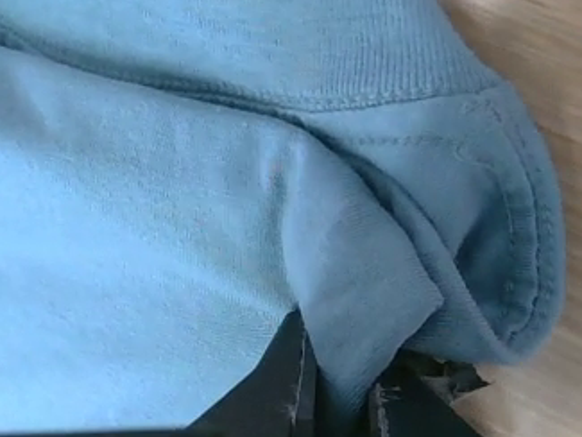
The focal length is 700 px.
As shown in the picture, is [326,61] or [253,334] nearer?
[326,61]

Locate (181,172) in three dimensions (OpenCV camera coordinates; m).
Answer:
(-0.021, -0.009, 0.140)

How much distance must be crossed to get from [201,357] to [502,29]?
0.090 m

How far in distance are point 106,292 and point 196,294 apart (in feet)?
0.088

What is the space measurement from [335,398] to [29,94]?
0.329ft

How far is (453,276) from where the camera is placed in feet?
0.380

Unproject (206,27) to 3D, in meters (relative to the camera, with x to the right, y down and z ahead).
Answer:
(-0.015, -0.035, 0.132)

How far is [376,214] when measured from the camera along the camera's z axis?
0.118 metres

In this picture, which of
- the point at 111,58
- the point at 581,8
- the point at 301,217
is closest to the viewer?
the point at 581,8

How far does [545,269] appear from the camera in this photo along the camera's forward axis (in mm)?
114

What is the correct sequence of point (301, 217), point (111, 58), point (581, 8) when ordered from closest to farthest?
point (581, 8)
point (301, 217)
point (111, 58)

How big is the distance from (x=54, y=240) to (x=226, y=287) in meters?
0.048

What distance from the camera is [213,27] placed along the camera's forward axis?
13.1cm

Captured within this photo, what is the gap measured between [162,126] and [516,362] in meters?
0.081

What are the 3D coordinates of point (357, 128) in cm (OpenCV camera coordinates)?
(1.2, -1.6, 12.2)

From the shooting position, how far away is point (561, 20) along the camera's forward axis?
4.08 inches

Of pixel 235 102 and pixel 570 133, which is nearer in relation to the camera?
pixel 570 133

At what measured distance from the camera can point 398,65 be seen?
0.112m

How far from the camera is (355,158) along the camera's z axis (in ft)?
0.403

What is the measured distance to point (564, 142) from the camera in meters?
0.111

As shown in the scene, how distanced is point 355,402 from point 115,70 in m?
0.086

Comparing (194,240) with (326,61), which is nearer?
(326,61)

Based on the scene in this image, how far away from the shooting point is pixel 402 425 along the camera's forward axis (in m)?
0.084
